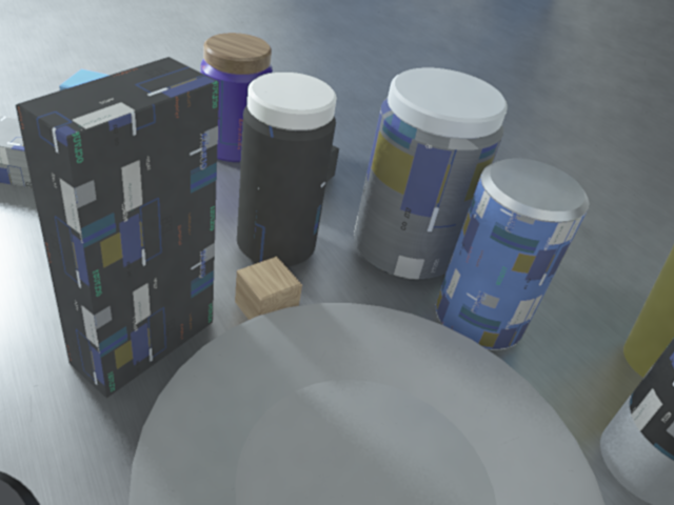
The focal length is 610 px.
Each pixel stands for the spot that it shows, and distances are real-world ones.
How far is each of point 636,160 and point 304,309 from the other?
1.558 feet

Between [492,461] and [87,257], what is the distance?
254mm

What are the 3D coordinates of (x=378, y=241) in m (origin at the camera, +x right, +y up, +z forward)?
(0.031, 0.008, 0.467)

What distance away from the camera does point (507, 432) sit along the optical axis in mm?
373

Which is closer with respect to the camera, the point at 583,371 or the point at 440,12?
the point at 583,371

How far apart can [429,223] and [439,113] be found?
0.272 feet

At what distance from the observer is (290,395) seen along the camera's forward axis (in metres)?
0.376

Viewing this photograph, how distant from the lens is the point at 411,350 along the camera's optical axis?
1.341 ft

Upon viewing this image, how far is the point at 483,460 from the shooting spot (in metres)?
0.363

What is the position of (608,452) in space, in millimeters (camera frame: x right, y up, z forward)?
(163, -121, 378)

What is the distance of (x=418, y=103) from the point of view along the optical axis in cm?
40.2

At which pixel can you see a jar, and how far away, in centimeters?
[427,169], 41.5 centimeters

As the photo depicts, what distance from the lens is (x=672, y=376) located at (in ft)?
1.080

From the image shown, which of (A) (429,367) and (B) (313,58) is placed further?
(B) (313,58)

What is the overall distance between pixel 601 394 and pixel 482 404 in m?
0.095

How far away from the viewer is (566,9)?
1109 mm

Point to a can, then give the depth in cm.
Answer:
[509,250], 37.9 cm

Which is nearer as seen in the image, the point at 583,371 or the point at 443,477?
the point at 443,477

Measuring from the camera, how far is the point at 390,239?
1.505 feet
